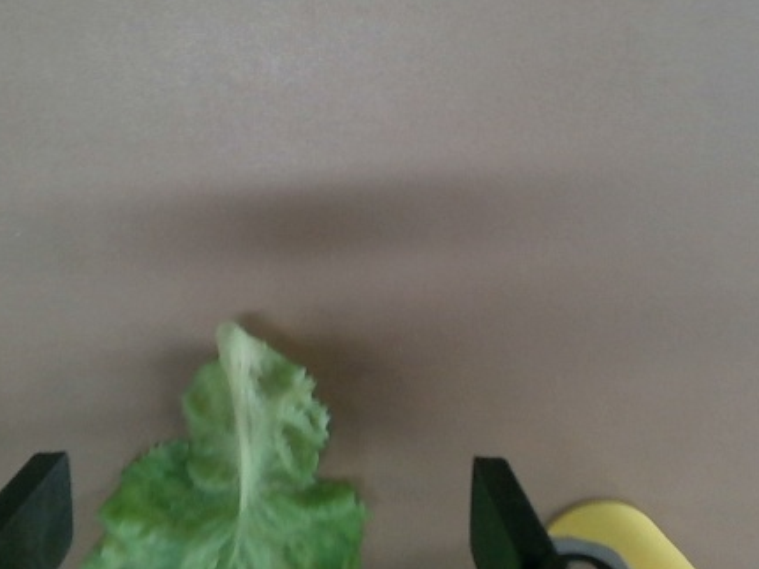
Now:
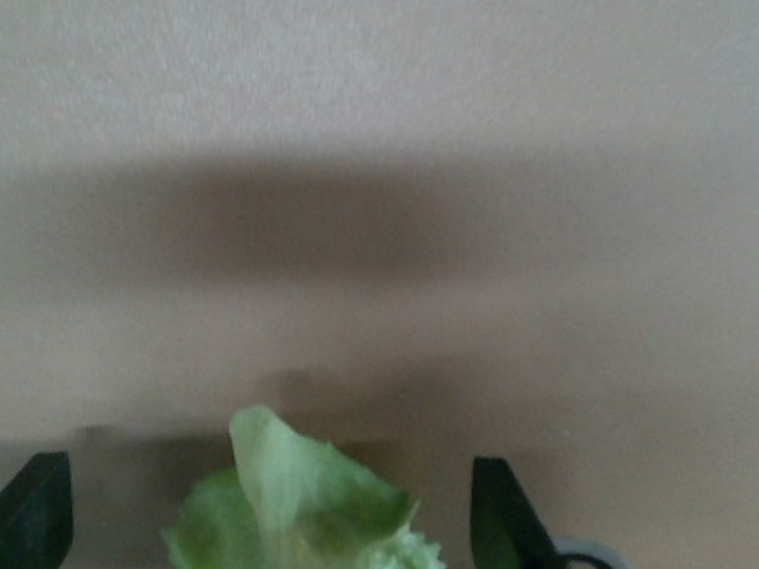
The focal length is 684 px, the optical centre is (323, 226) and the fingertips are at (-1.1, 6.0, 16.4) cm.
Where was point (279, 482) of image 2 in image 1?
[239, 363]
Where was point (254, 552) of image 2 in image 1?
[227, 403]
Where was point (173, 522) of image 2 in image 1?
[186, 390]
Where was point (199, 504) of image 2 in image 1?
[200, 379]
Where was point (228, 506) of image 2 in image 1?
[214, 379]
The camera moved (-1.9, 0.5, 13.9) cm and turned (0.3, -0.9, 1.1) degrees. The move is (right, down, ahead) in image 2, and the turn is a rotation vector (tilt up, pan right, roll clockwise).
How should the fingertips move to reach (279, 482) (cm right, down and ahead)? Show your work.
Same point in image 1: (239, 363)
Lens distortion: small
Corrected for the turn = (239, 363) rotated by (-0.3, 0.9, -1.1) degrees = (252, 368)
Shift in y = 368 - 482 = -114 px
Pixels from centre = 368 - 226 = 142 px
Depth = (focal length · move down - pixels from centre · move ahead) / shift = (684 · 0.5 - 142 · 13.9) / (-114) = (342 - 1973.8) / (-114) = -1631.8 / (-114) = 14.3 cm
Right of the camera = (x - centre x) · depth / focal length = (279 - 323) · 14.3 / 684 = -0.9 cm
Down from the camera = (y - centre y) · depth / focal length = (482 - 226) · 14.3 / 684 = 5.4 cm
Offset = (right, down, depth) - fingertips = (-0.9, 5.4, 14.3) - (-1.1, 6.0, 16.4) = (0.2, -0.6, -2.1) cm
Would closing now pinch that exact spot? yes
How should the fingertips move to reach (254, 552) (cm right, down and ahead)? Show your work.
Same point in image 1: (227, 403)
Lens distortion: small
Corrected for the turn = (227, 403) rotated by (-0.3, 0.9, -1.1) degrees = (241, 408)
Shift in y = 408 - 552 = -144 px
Pixels from centre = 408 - 226 = 182 px
Depth = (focal length · move down - pixels from centre · move ahead) / shift = (684 · 0.5 - 182 · 13.9) / (-144) = (342 - 2529.8) / (-144) = -2187.8 / (-144) = 15.2 cm
Right of the camera = (x - centre x) · depth / focal length = (254 - 323) · 15.2 / 684 = -1.5 cm
Down from the camera = (y - centre y) · depth / focal length = (552 - 226) · 15.2 / 684 = 7.2 cm
Offset = (right, down, depth) - fingertips = (-1.5, 7.2, 15.2) - (-1.1, 6.0, 16.4) = (-0.4, 1.2, -1.2) cm
Would closing now pinch that exact spot? maybe
